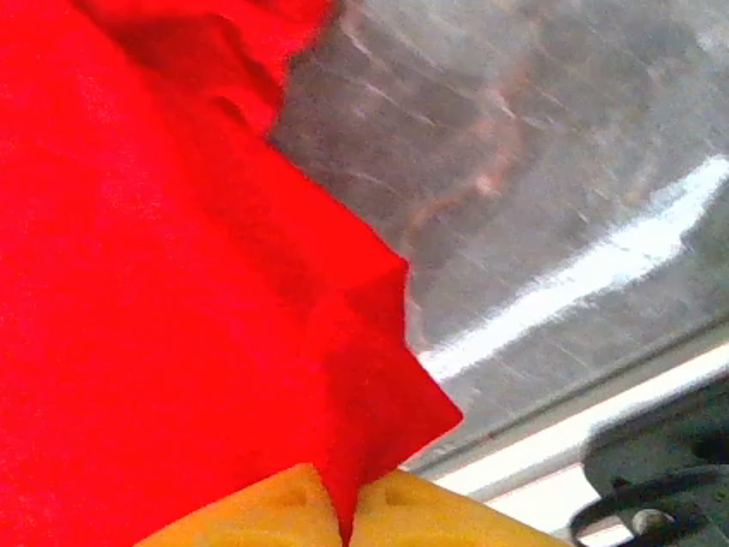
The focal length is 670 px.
<question>Give me the depth of the spot at pixel [423, 69]. Report lengths in meters.</question>
<answer>0.203 meters</answer>
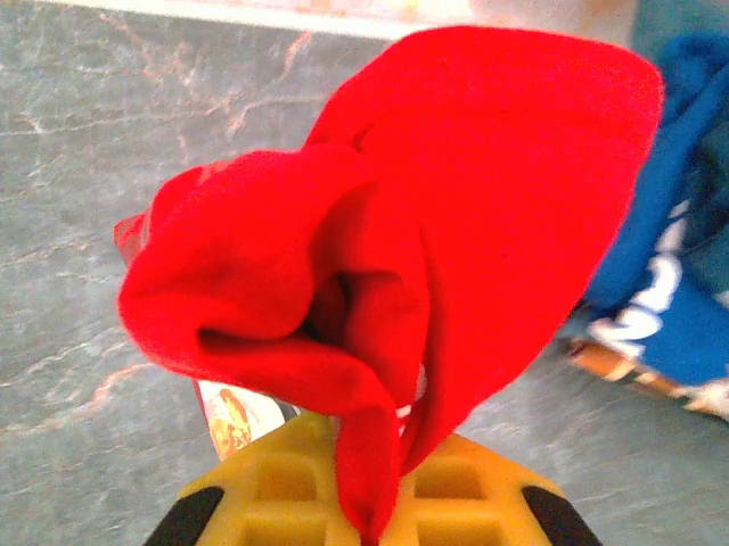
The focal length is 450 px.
<question>Give me the depth of the spot at pixel [343, 257]. Report lengths in meters.</question>
<answer>0.061 meters</answer>
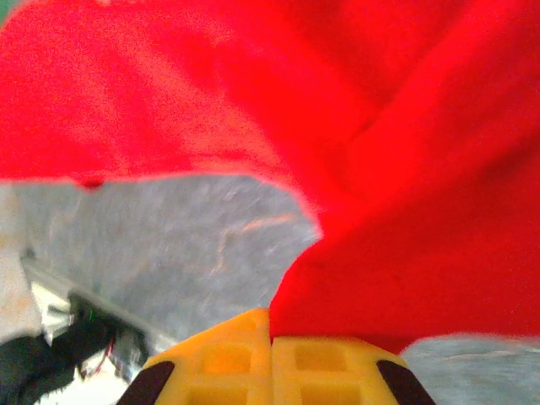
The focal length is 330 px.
<question>Give me the depth of the spot at pixel [524, 24]. Report lengths in meters.</question>
<answer>0.132 meters</answer>
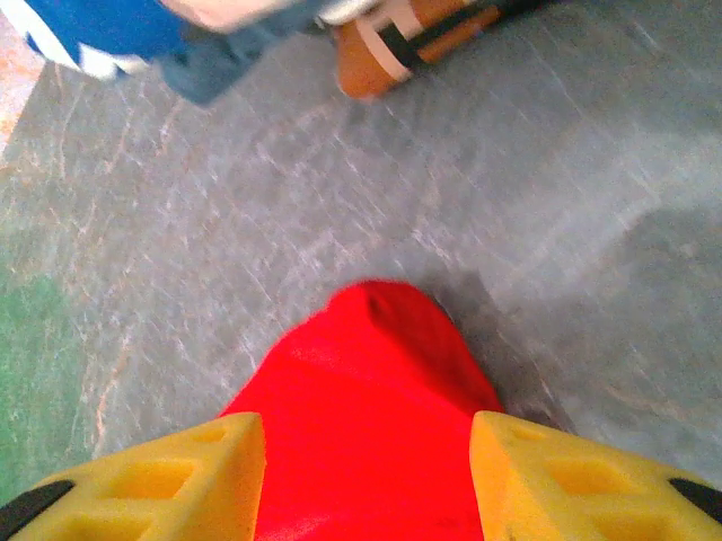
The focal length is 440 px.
<question>Give me the depth of the spot at pixel [678, 213]. Report lengths in meters.</question>
<answer>0.126 meters</answer>
